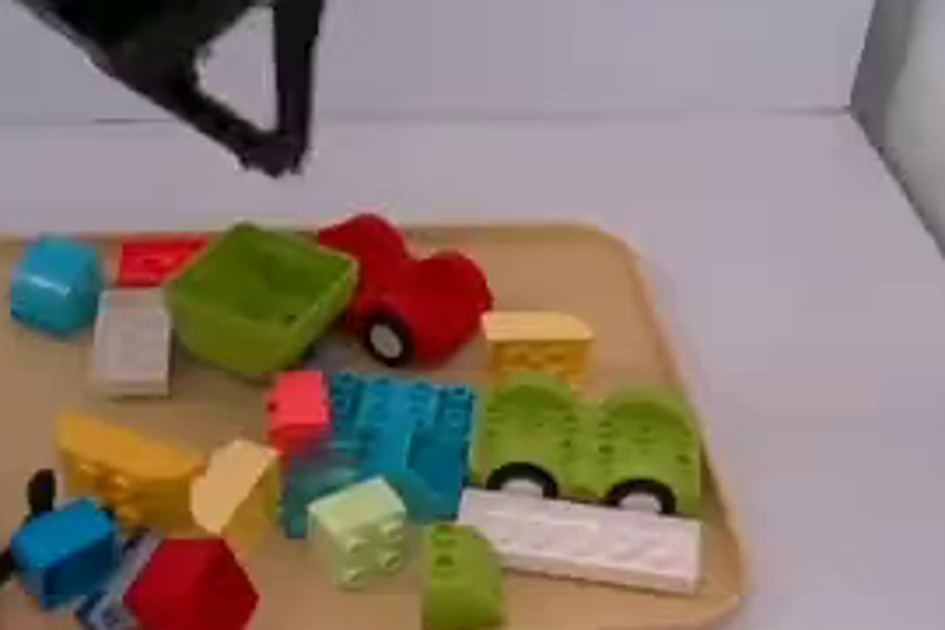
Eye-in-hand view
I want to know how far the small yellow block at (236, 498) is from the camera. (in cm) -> roughly 51.2 cm
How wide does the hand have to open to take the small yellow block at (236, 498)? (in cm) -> roughly 3.3 cm
